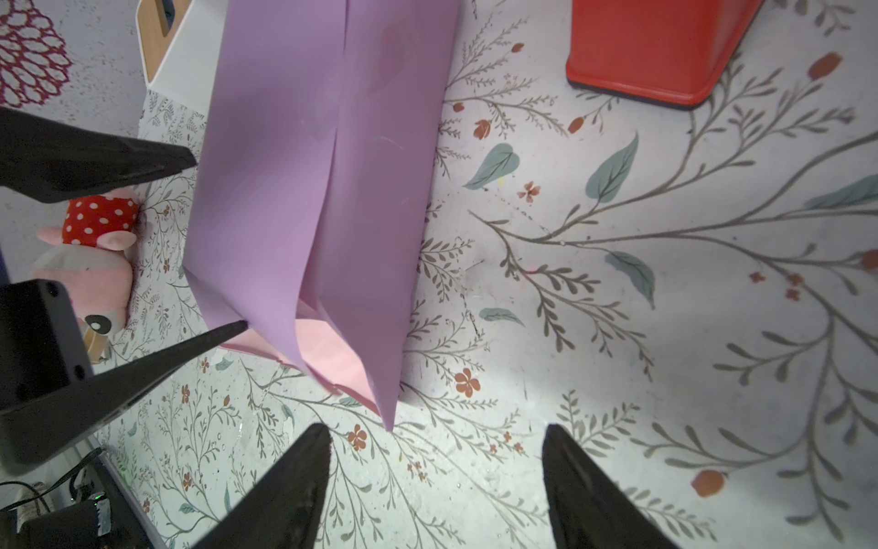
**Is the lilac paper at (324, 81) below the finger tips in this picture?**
No.

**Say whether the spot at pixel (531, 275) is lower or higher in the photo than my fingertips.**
Higher.

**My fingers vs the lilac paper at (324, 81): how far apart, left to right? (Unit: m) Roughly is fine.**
0.05 metres to the left.

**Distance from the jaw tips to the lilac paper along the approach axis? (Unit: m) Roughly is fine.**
0.10 metres.

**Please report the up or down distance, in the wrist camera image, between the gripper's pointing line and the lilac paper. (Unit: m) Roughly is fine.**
0.10 metres up.

